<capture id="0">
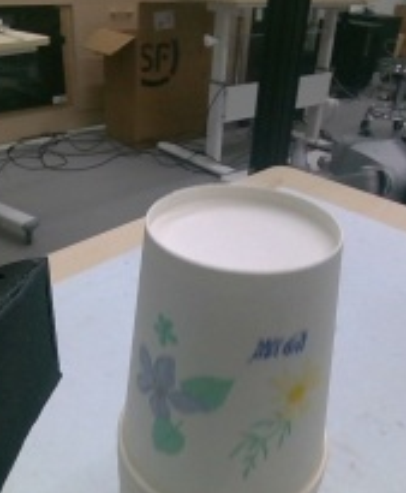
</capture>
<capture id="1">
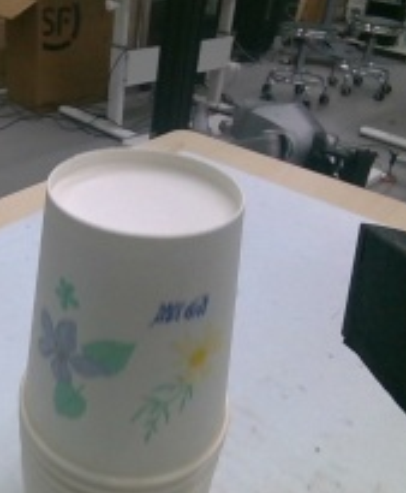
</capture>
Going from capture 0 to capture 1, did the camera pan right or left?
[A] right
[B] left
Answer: A
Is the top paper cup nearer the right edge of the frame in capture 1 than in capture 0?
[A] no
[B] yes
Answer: A
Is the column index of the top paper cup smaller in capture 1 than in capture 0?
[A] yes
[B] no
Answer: A
